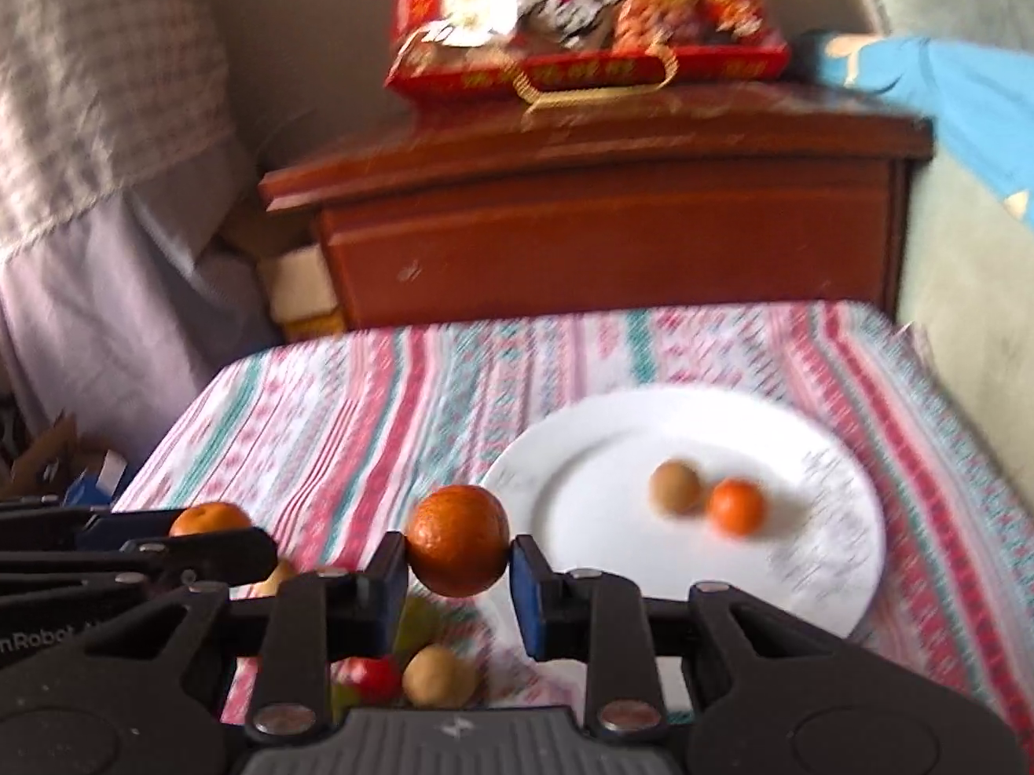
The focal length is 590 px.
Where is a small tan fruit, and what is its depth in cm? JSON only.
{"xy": [675, 485], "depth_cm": 26.3}
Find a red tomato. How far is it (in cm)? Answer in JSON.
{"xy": [373, 675], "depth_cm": 22.6}
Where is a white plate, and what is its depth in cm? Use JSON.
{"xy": [817, 572], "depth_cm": 21.9}
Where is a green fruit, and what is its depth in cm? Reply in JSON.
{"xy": [421, 624], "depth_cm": 24.1}
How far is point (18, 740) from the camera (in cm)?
4.2
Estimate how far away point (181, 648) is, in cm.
6.7
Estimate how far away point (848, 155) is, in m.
0.306
